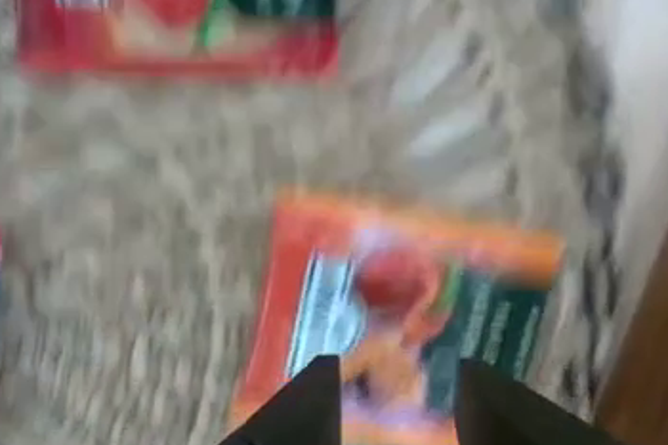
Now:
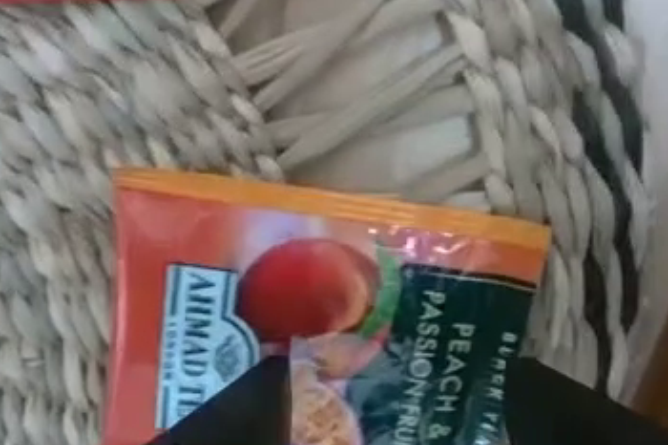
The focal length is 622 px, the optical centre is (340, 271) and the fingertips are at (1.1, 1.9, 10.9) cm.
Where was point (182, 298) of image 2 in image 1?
[313, 284]
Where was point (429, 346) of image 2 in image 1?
[479, 322]
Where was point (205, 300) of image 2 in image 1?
[330, 286]
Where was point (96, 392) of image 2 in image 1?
[235, 350]
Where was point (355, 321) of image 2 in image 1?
[430, 304]
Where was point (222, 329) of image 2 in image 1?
[338, 306]
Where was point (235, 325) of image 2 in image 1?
[348, 303]
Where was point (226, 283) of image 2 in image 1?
[345, 275]
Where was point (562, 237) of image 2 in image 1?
[569, 252]
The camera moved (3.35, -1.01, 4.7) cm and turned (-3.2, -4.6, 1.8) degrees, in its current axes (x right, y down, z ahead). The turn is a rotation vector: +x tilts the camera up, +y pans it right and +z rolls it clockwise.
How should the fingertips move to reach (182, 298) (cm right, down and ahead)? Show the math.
Same point in image 1: (313, 284)
Lens distortion: small
With the camera's turn undone = (313, 284) rotated by (3.2, 4.6, -1.8) degrees = (363, 249)
Disparity in x = 363 - 182 = 181 px
Pixels from centre = 363 - 340 = 23 px
Depth = (focal length * move right - pixels from centre * move ahead) / disparity = (622 * 3.35 - 23 * 4.7) / 181 = (2083.7 - 108.1) / 181 = 1975.6 / 181 = 10.9 cm
Right of the camera = (x - centre x) * depth / focal length = (182 - 340) * 10.9 / 622 = -2.8 cm
Down from the camera = (y - centre y) * depth / focal length = (298 - 271) * 10.9 / 622 = 0.5 cm
From the fingertips = (right, down, depth) - fingertips = (-2.8, 0.5, 10.9) - (1.1, 1.9, 10.9) = (-3.9, -1.4, 0.0) cm
Between the fingers? maybe
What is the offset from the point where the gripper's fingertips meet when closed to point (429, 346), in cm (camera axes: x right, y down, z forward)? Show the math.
Same point in image 1: (479, 322)
Lens distortion: small
With the camera's turn undone = (479, 322) rotated by (3.2, 4.6, -1.8) degrees = (533, 283)
Disparity in x = 533 - 429 = 104 px
Pixels from centre = 533 - 340 = 193 px
Depth = (focal length * move right - pixels from centre * move ahead) / disparity = (622 * 3.35 - 193 * 4.7) / 104 = (2083.7 - 907.1) / 104 = 1176.6 / 104 = 11.3 cm
Right of the camera = (x - centre x) * depth / focal length = (429 - 340) * 11.3 / 622 = 1.6 cm
Down from the camera = (y - centre y) * depth / focal length = (346 - 271) * 11.3 / 622 = 1.4 cm
From the fingertips = (right, down, depth) - fingertips = (1.6, 1.4, 11.3) - (1.1, 1.9, 10.9) = (0.5, -0.5, 0.4) cm
Between the fingers? yes
